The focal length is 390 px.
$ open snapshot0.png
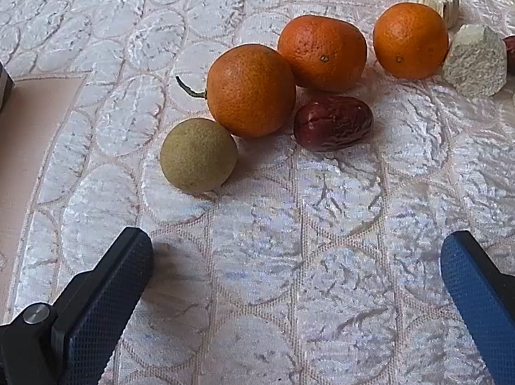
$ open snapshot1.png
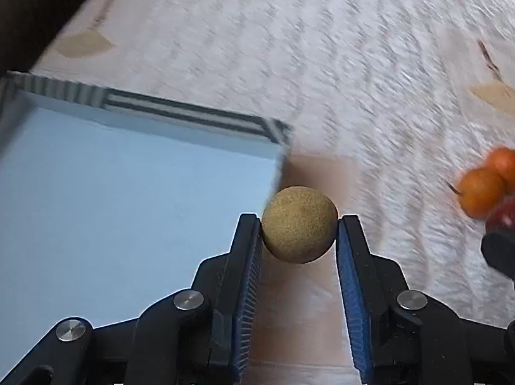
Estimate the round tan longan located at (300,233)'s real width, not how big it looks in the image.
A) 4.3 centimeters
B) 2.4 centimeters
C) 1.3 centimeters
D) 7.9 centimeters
B
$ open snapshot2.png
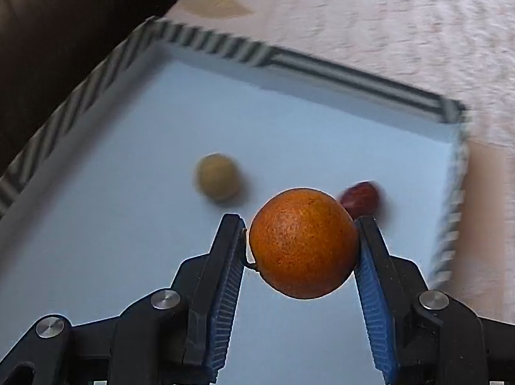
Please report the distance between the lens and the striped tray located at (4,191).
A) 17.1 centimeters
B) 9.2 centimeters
A
